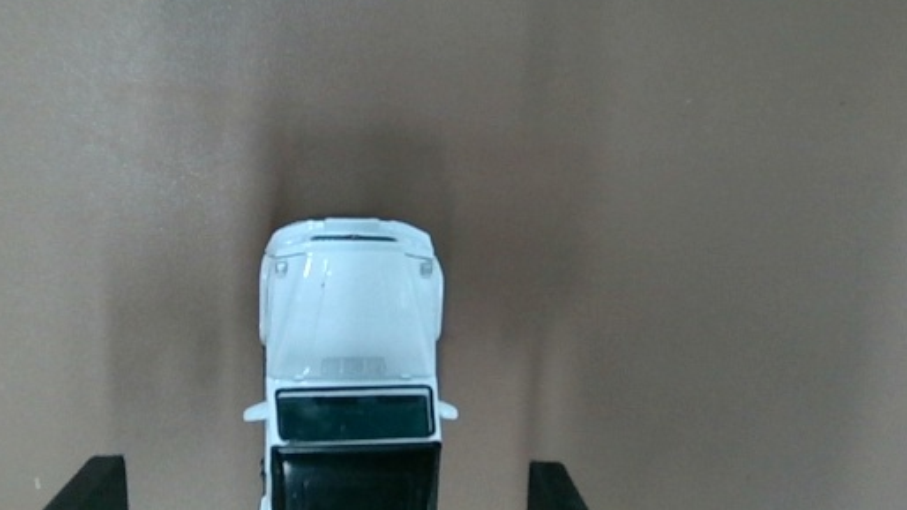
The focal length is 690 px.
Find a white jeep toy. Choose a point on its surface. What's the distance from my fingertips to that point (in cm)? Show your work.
Where the fingertips would meet: pixel (333, 479), depth ≈ 16.4 cm
White jeep toy: pixel (352, 412), depth ≈ 17.7 cm
Ahead = object depth - fingertip depth = 17.7 - 16.4 = 1.3 cm
Right of the fingertips ≈ 0.4 cm
Down from the fingertips ≈ -1.3 cm
Total distance = sqrt(ahead^2 + right^2 + down^2) = sqrt(1.3^2 + 0.4^2 + (-1.3)^2) = 1.9 cm
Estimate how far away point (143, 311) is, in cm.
20.9
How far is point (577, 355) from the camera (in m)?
0.227
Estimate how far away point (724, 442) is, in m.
0.240
